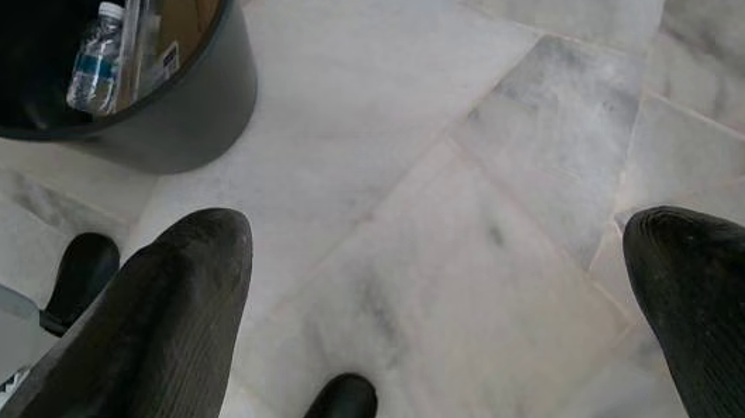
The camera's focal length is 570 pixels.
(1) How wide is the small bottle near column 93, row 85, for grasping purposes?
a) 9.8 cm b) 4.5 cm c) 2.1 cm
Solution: b
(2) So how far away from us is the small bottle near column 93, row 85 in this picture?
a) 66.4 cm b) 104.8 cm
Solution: a
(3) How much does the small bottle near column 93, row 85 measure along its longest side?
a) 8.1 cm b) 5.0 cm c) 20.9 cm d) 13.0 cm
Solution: d
